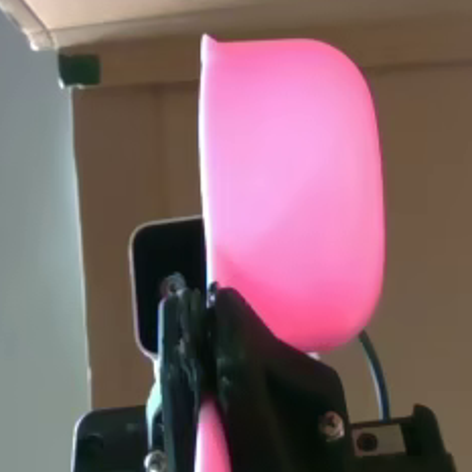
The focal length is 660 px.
Can u tell how long the pink scoop at x=288, y=118 is
63 mm
Would you say the pink scoop at x=288, y=118 is wider than 20 mm? True or false?
True
